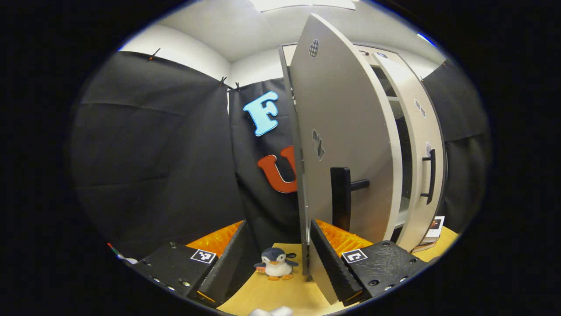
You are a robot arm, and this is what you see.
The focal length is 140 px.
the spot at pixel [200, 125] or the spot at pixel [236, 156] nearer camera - The spot at pixel [200, 125].
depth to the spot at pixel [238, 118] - 93.6 cm.
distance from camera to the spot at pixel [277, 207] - 95.4 cm.
